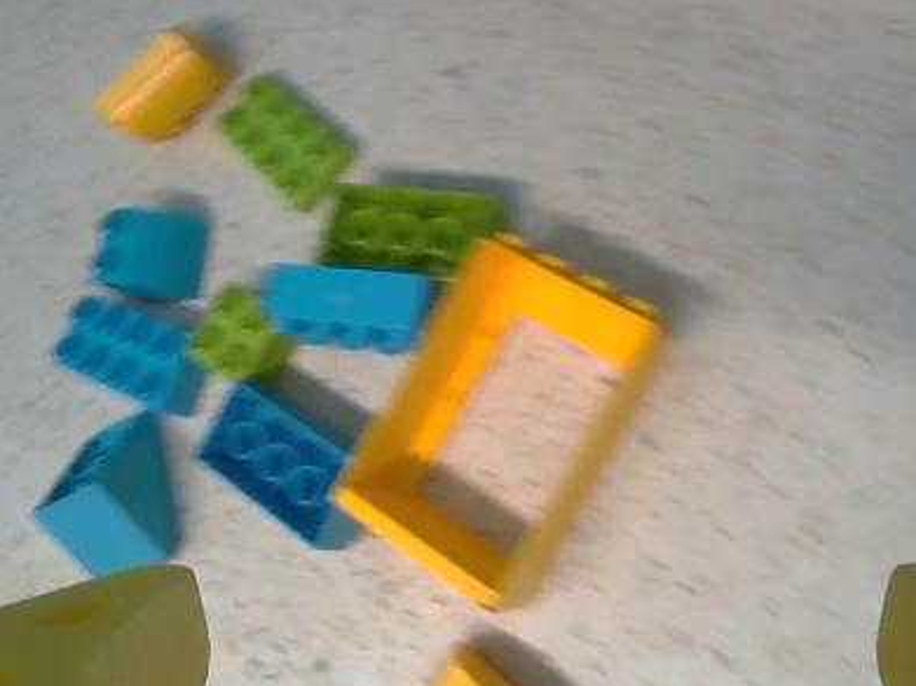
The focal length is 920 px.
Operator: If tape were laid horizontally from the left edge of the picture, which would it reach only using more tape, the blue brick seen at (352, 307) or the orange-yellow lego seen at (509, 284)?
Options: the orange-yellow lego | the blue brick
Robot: the orange-yellow lego
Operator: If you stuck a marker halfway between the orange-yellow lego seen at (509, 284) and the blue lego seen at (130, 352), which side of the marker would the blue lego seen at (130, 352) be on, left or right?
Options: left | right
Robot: left
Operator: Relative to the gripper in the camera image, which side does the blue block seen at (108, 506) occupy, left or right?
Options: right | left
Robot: left
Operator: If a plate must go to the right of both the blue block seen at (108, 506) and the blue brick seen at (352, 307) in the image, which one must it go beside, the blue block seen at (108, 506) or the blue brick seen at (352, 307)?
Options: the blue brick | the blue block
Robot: the blue brick
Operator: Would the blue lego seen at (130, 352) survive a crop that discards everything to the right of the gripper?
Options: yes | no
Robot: yes
